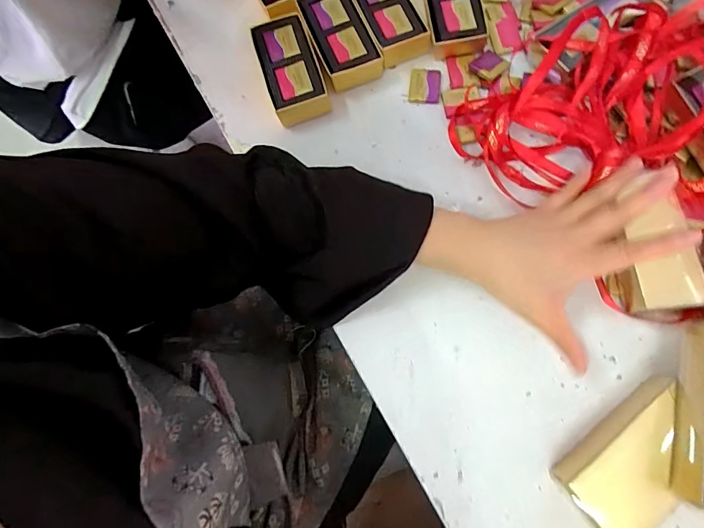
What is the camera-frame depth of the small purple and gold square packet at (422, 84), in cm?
42.9
